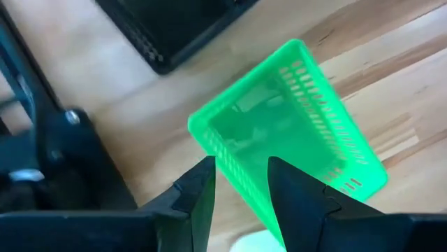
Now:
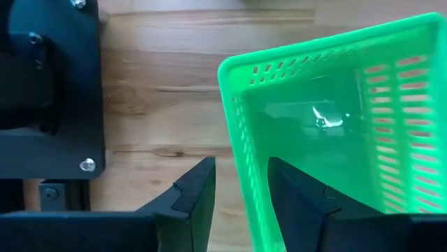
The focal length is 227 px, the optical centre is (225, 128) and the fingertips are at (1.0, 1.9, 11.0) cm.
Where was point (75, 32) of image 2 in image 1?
[81, 141]
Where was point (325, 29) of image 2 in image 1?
[242, 55]
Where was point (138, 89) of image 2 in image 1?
[137, 153]
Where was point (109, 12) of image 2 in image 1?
[92, 111]
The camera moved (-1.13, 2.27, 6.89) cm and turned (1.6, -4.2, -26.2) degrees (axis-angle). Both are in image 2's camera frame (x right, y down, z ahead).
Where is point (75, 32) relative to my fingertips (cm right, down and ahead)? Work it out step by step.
In image 1: (81, 141)
Lens distortion: small
With the camera's turn undone = (81, 141) rotated by (-1.6, 4.2, 26.2) degrees = (110, 88)
Shift in y = 88 - 32 = 56 px
Pixels from centre = 88 - 128 = -40 px
Depth = (focal length × move down - pixels from centre × move ahead) / shift = (227 × 2.27 - (-40) × 6.89) / 56 = (515.29 - (-275.6)) / 56 = 790.89 / 56 = 14.1 cm
Right of the camera = (x - centre x) × depth / focal length = (75 - 225) × 14.1 / 227 = -9.3 cm
Down from the camera = (y - centre y) × depth / focal length = (32 - 128) × 14.1 / 227 = -6.0 cm
From the fingertips = (right, down, depth) - fingertips = (-9.3, -6.0, 14.1) - (1.0, 1.9, 11.0) = (-10.3, -7.9, 3.1) cm
Between the fingers? no
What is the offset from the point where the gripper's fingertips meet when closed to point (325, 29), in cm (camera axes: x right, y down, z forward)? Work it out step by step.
In image 1: (242, 55)
Lens distortion: small
With the camera's turn undone = (242, 55) rotated by (-1.6, 4.2, 26.2) degrees = (287, 80)
Shift in y = 80 - 29 = 51 px
Pixels from centre = 80 - 128 = -48 px
Depth = (focal length × move down - pixels from centre × move ahead) / shift = (227 × 2.27 - (-48) × 6.89) / 51 = (515.29 - (-330.72)) / 51 = 846.01 / 51 = 16.6 cm
Right of the camera = (x - centre x) × depth / focal length = (325 - 225) × 16.6 / 227 = 7.3 cm
Down from the camera = (y - centre y) × depth / focal length = (29 - 128) × 16.6 / 227 = -7.2 cm
From the fingertips = (right, down, depth) - fingertips = (7.3, -7.2, 16.6) - (1.0, 1.9, 11.0) = (6.3, -9.1, 5.6) cm
Between the fingers? no
